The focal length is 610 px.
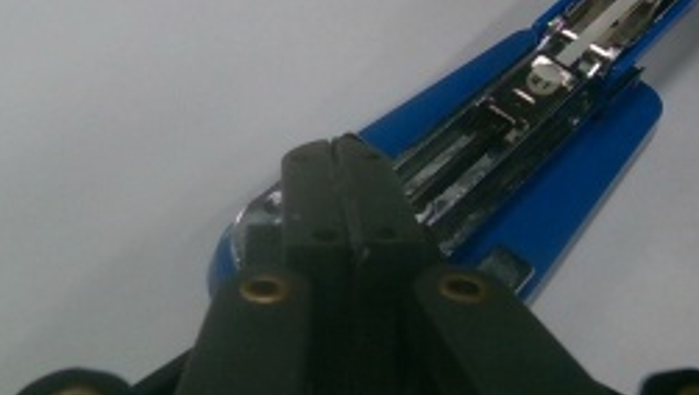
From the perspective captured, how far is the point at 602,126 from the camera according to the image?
0.169m

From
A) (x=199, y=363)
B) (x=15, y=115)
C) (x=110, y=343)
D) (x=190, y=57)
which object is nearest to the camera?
(x=199, y=363)

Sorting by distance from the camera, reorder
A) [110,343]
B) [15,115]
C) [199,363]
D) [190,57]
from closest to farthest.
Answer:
[199,363]
[110,343]
[15,115]
[190,57]

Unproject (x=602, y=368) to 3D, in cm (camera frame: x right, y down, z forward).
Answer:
(5.3, 3.6, 13.9)

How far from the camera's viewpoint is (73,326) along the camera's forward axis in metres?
0.125

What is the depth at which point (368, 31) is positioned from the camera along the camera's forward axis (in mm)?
200

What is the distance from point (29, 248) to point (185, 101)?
0.196 ft

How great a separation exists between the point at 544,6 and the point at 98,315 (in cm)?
18.1

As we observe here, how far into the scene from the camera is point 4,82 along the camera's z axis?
164 millimetres

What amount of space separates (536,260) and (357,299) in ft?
0.235

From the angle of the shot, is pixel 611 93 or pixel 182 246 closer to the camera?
pixel 182 246

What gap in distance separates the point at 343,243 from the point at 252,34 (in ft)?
0.421

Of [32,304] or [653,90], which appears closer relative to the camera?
[32,304]

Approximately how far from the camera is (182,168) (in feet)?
0.508

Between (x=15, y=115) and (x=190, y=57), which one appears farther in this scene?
(x=190, y=57)

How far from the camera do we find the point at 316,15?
0.202 metres

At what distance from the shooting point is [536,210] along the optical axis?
148 millimetres

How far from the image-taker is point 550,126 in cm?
14.6

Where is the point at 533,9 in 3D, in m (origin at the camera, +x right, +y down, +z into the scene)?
(0.064, -0.067, 0.220)

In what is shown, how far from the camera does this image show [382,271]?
81 mm

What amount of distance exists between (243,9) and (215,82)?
0.037m

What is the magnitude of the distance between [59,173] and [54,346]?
47 millimetres

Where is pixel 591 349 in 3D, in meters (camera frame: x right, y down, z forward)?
(0.052, 0.033, 0.142)
